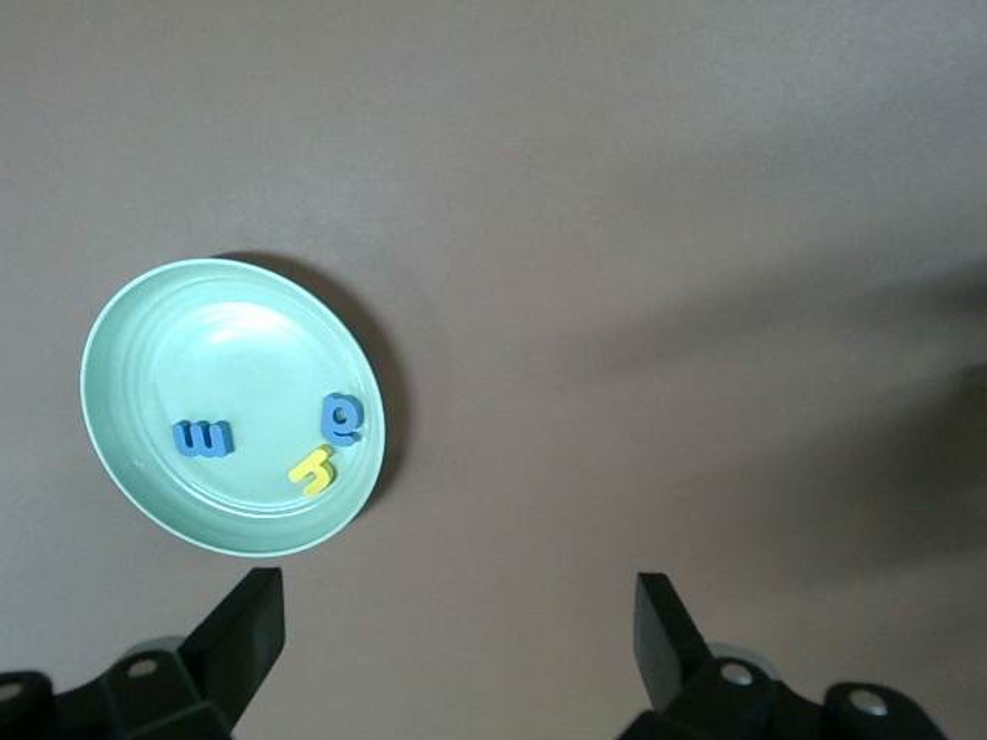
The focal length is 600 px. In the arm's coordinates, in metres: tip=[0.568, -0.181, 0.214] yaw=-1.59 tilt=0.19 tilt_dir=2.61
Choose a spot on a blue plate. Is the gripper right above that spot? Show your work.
Blue plate: pixel (221, 378)
Spot straight below the gripper: (514, 387)
Error right in the image ≈ -0.192 m
Error up in the image ≈ 0.006 m
Image right, in the arm's axes = (cos(yaw), sin(yaw)) = (cos(-1.59), sin(-1.59)) = (-0.019, -1.000)
Image up, in the arm's axes = (-sin(yaw), cos(yaw)) = (1.000, -0.019)
Move = error right × image right + error up × image up = -0.192 × (-0.019, -1.000) + 0.006 × (1.000, -0.019) = (0.010, 0.192) m
Target = tip + move = (0.568, -0.181) + (0.010, 0.192) = (0.578, 0.011) m
Distance to move = √(0.010² + 0.192²) = 0.192 m
Lined up (within 0.02 m)? 0.192 ≥ 0.02, so no
